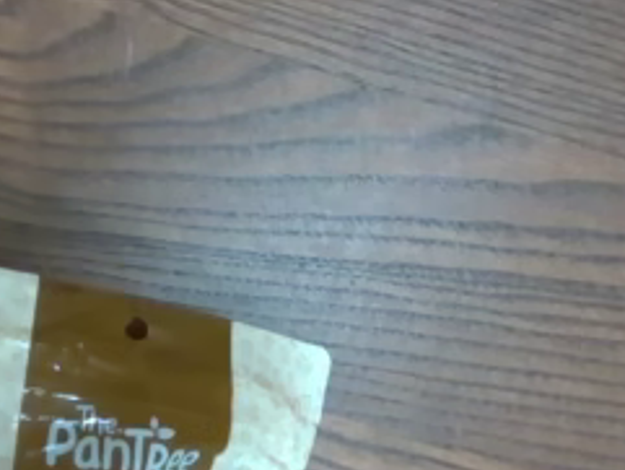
Operator: Please verify whether the lens is less than 24 cm from the spot at column 444, row 97. Reply YES or NO.
Robot: NO
Operator: How far does the spot at column 107, row 460 lie from the point of view of this shot? Answer in centimeters. Round it.
Robot: around 24 cm
Operator: How far back from the lens is the spot at column 377, row 201? Answer in centimeters. Round it.
Robot: around 32 cm
Operator: Compute the depth of the spot at column 623, row 273 in camera coordinates. Answer in centimeters. Round it.
Robot: around 34 cm
Operator: Tell me the distance from the viewpoint to the spot at column 579, row 260. Answer in centimeters. Round it.
Robot: around 33 cm
Operator: Say the depth of the spot at column 185, row 110. Answer in centimeters. Round it.
Robot: around 30 cm
Operator: Depth to the spot at column 353, row 146, please. Answer in centimeters. Round it.
Robot: around 32 cm
Operator: Taking depth into account, what's the distance between the spot at column 623, row 273 and the spot at column 107, row 460? Answer in centimeters. Round it.
Robot: around 21 cm
